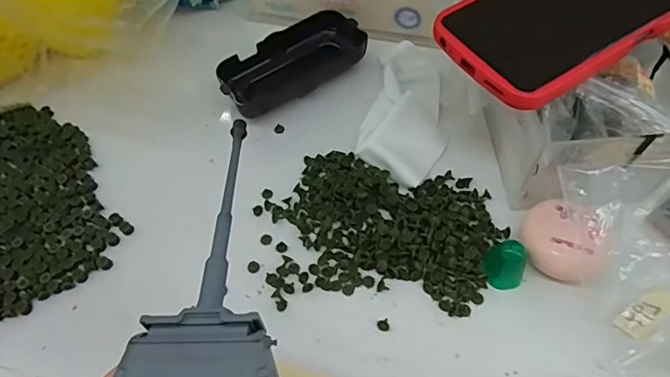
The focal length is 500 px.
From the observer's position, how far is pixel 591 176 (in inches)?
10.22

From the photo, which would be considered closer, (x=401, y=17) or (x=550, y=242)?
(x=550, y=242)

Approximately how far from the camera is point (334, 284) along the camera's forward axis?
29.2 cm

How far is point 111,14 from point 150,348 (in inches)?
9.65

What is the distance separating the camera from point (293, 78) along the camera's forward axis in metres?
0.375

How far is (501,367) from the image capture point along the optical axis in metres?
0.265

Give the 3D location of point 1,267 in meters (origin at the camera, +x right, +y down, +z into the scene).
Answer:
(-0.204, 0.048, 0.302)

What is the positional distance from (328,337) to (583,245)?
15.0 cm

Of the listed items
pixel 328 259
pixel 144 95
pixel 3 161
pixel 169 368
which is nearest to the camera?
pixel 169 368

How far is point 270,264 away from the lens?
0.987 ft

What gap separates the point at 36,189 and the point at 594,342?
35.4 cm

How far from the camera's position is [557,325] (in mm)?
271

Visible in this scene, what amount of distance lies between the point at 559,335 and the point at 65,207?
1.016ft

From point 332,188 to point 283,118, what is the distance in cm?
7.7

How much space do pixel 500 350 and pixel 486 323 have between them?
16mm

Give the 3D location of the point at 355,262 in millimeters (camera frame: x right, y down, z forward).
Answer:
(12, 44, 295)

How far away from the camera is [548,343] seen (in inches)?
10.54

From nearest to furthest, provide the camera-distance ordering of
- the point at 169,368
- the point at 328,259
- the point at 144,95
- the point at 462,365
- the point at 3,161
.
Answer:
the point at 169,368 < the point at 462,365 < the point at 328,259 < the point at 3,161 < the point at 144,95

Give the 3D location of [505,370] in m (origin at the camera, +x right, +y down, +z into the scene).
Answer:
(0.091, 0.097, 0.264)

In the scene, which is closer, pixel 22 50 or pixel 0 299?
pixel 0 299

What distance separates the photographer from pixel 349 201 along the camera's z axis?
0.313 m

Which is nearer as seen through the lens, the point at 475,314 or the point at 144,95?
the point at 475,314

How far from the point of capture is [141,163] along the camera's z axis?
13.83 inches
